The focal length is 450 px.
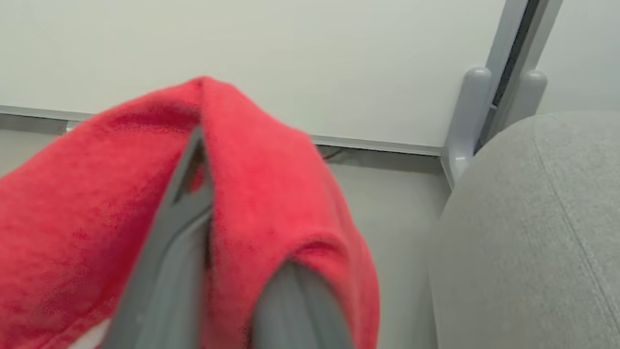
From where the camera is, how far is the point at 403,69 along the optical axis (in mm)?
752

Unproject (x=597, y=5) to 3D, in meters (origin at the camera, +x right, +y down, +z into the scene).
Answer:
(0.406, -0.242, 0.674)

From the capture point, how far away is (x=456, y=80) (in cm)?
76.4

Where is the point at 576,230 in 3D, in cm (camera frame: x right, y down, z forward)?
(18.8, 3.8, 36.1)

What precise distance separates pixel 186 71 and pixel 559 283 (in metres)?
0.621

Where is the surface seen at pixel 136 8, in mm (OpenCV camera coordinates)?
(-289, -276, 688)

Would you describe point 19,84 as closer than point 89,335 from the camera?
No

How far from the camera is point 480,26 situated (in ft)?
2.296

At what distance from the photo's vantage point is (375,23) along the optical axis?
700 millimetres

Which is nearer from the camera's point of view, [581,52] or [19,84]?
[581,52]

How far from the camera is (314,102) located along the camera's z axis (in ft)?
2.634

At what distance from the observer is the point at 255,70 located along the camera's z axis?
0.762 metres

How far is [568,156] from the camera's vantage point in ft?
1.373

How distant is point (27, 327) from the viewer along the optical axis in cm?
9.4

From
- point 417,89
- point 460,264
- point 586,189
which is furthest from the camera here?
point 417,89

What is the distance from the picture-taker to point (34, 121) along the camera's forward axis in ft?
3.068

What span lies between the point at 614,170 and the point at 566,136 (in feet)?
0.185

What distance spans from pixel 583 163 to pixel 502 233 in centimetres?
8.7

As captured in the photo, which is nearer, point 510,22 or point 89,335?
point 89,335

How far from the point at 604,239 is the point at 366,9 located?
0.464 metres

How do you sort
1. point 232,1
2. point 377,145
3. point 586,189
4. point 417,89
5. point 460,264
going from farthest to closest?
1. point 377,145
2. point 417,89
3. point 232,1
4. point 460,264
5. point 586,189

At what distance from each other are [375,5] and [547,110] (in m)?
0.345

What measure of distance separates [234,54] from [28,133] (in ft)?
1.728
